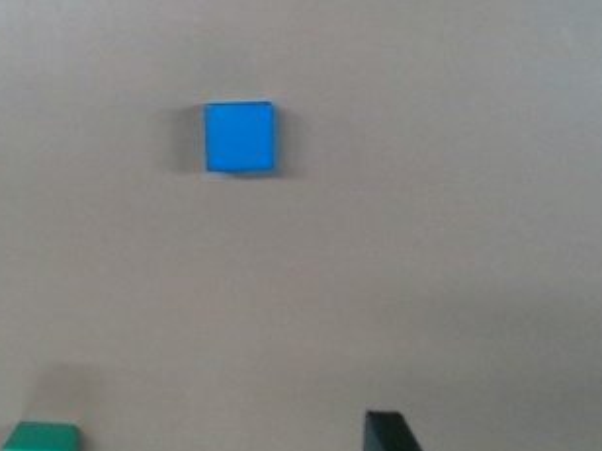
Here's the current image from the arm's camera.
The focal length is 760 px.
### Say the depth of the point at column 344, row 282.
0.622 meters.

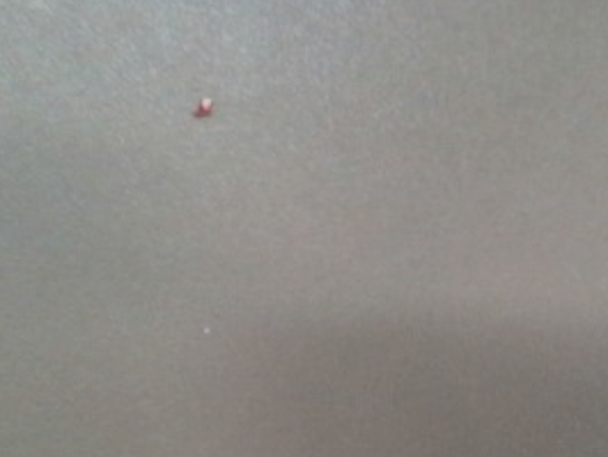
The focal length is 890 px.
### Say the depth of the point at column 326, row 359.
0.161 meters.

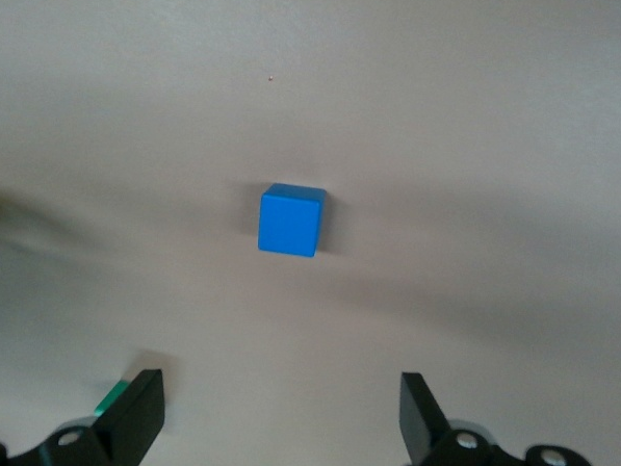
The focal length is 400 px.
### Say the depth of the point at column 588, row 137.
0.331 meters.

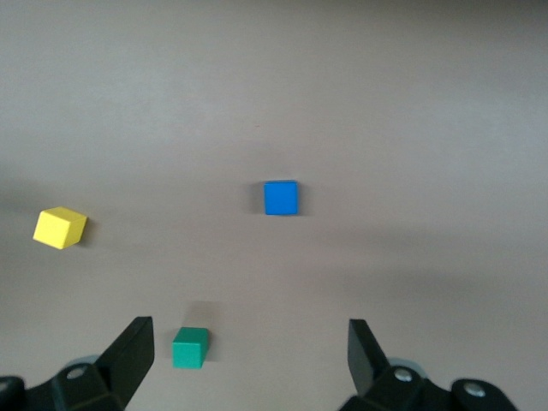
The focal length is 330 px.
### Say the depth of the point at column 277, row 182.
0.521 meters.

